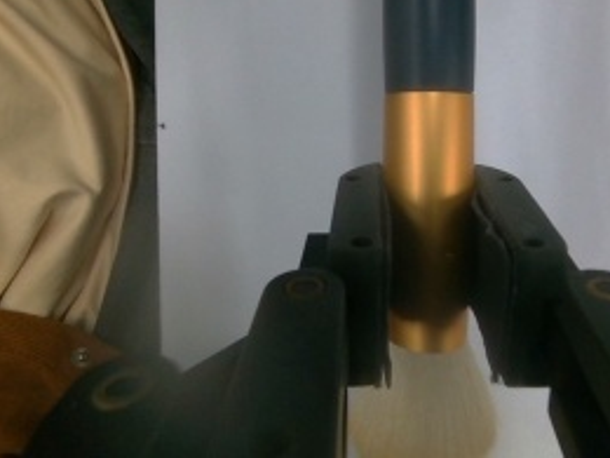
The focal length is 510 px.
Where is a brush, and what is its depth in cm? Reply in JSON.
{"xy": [425, 416], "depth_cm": 16.1}
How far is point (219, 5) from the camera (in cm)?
17.9
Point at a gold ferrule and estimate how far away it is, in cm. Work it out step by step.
Position in the image: (425, 116)
Opposite edges: (428, 92), (428, 351)
Apparent size = 351 - 92 = 259 px
True size ~ 4.3 cm
Distance = focal length * true size / apparent size = 510 * 4.3 / 259 = 8.5 cm
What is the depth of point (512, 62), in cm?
16.4
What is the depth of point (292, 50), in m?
0.17
